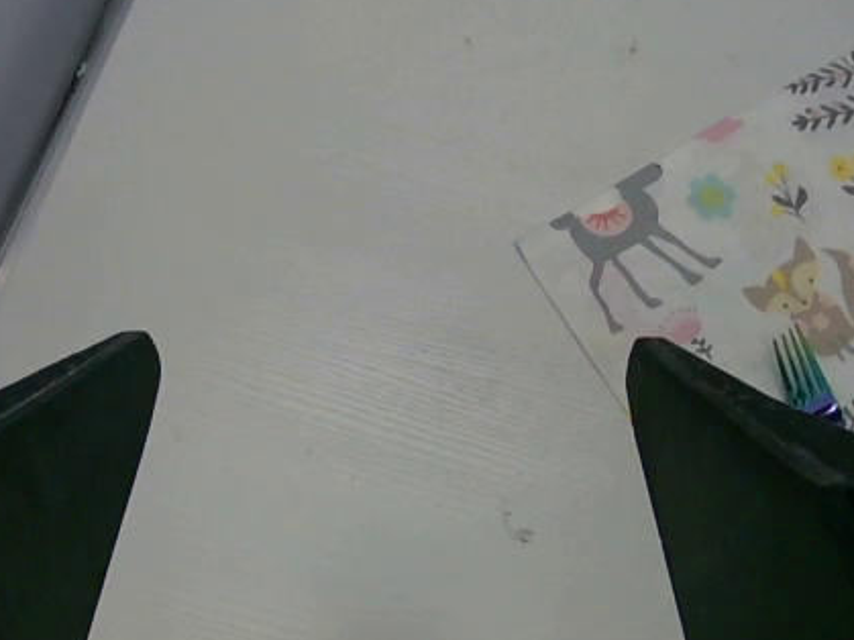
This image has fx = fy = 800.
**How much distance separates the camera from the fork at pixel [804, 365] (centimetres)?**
40 cm

